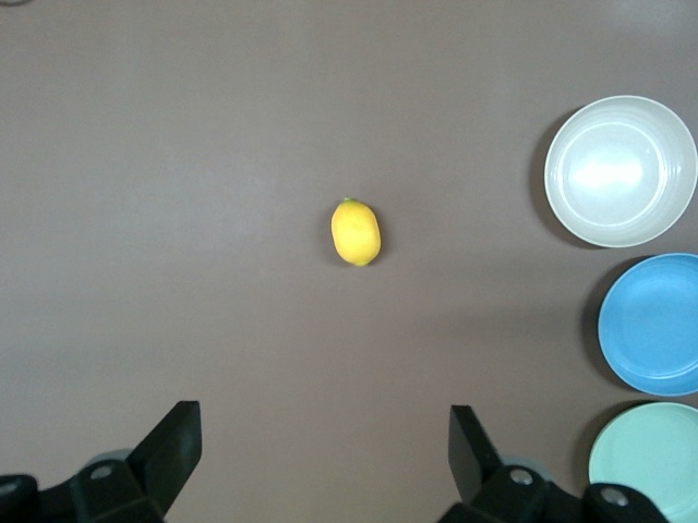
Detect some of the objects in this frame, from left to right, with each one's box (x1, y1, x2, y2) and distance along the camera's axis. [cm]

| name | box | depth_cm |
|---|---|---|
| yellow lemon | [332, 198, 381, 266] | 53.7 |
| white plate | [545, 96, 698, 247] | 56.9 |
| mint green plate | [589, 402, 698, 523] | 59.8 |
| blue plate | [599, 253, 698, 397] | 58.5 |

